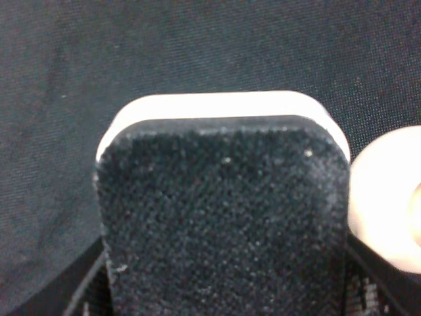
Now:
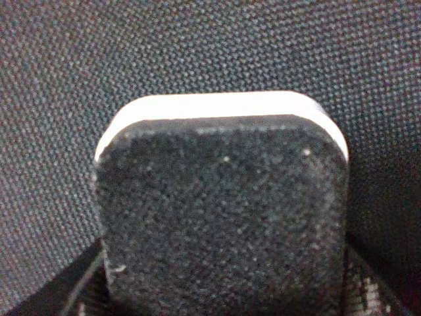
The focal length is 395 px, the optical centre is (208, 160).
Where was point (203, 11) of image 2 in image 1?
out of view
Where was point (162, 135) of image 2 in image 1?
moved
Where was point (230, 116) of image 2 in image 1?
moved
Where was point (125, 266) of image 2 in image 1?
moved
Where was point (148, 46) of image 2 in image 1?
out of view
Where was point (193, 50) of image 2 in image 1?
out of view
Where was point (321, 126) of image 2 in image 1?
moved
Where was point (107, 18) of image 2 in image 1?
out of view
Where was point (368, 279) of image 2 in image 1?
on the gripper
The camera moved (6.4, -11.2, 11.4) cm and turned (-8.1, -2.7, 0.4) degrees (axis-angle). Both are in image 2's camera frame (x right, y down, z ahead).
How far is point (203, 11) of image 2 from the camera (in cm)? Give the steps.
Match in image 1: out of view, so can't triangulate
Depth by eye ≈ 10.7 cm
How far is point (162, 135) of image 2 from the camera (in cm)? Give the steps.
Match in image 1: it moved, so can't triangulate
Depth by eye ≈ 8.2 cm
